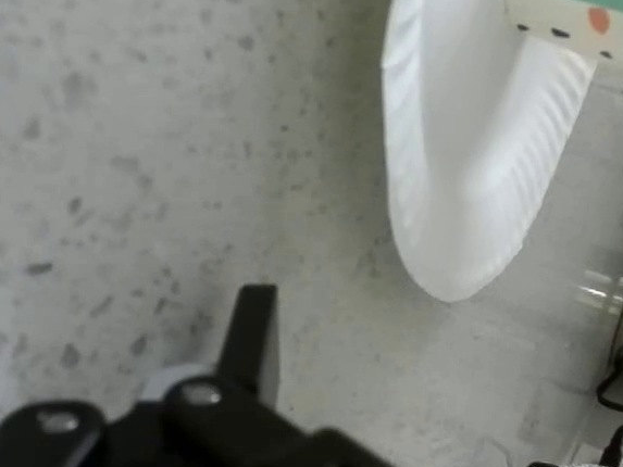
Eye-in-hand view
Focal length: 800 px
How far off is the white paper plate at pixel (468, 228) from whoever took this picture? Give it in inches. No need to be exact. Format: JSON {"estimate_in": 10}
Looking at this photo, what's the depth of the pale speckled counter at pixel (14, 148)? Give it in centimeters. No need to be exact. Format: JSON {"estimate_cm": 10}
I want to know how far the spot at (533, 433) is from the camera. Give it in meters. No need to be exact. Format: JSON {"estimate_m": 0.64}
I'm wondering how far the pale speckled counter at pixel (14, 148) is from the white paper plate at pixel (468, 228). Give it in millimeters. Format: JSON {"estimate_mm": 185}
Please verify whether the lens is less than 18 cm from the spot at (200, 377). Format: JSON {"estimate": true}
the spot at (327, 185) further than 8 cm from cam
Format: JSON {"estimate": true}
